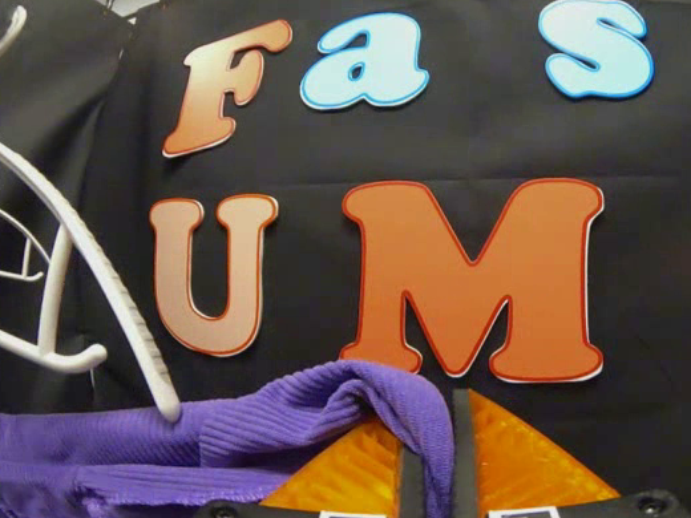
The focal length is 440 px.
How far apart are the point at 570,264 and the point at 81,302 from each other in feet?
3.475

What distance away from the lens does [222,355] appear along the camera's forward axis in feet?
2.469

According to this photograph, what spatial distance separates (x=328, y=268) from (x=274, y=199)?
0.168 meters

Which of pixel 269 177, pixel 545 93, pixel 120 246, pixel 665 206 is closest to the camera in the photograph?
pixel 665 206

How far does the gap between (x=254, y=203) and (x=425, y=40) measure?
0.452 metres

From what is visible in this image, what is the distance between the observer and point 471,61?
62.0cm

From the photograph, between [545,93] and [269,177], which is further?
[269,177]

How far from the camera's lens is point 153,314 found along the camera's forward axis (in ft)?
2.712

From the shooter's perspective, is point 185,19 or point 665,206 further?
point 185,19

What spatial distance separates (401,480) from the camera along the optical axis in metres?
0.091

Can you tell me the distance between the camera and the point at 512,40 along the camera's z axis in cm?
59.9

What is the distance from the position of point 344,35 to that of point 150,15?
0.755m

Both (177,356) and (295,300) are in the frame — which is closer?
(295,300)

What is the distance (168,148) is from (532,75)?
29.19 inches

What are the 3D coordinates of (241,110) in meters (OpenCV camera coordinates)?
(-0.217, -0.321, 0.779)

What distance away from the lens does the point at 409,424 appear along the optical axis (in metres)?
0.110

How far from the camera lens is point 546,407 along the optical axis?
52.5cm

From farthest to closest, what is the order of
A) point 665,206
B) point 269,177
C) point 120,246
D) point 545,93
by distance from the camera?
point 120,246 > point 269,177 > point 545,93 > point 665,206

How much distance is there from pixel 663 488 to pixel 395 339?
0.522 m

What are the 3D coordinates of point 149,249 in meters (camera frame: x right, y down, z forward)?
(-0.419, -0.012, 0.840)

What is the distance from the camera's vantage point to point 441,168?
0.611 m

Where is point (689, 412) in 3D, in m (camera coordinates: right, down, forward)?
(0.481, 0.284, 0.440)

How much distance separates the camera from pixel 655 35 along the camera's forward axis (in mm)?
503
